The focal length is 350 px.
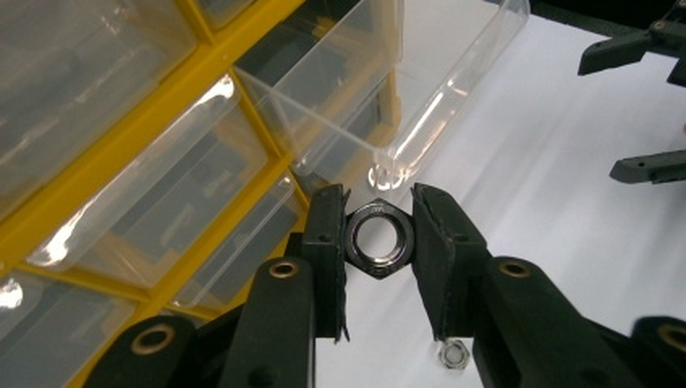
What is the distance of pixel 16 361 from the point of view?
0.164 meters

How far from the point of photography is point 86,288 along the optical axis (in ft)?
0.571

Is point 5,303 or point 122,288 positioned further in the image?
point 122,288

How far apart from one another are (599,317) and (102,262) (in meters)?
0.344

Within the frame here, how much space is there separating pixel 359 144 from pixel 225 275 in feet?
0.604

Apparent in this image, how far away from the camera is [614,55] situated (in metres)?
0.248

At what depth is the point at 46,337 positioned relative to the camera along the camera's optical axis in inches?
6.68

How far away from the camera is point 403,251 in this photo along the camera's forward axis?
0.319ft

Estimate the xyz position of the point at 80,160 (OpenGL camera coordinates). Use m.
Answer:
(-0.107, 0.013, -0.141)

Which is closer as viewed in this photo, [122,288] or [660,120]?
[122,288]

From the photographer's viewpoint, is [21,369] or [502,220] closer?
[21,369]

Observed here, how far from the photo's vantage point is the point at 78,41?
12.4cm

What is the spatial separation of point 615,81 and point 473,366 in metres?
0.329

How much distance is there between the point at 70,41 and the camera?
123 millimetres

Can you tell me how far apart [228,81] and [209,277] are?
0.132 m

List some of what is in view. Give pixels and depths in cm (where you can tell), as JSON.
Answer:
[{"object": "clear drawer", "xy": [405, 89]}, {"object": "hex nut", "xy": [377, 240], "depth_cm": 33.1}]

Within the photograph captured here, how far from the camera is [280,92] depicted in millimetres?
176

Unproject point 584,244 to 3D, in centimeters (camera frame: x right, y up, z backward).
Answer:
(20.8, -4.4, -30.1)
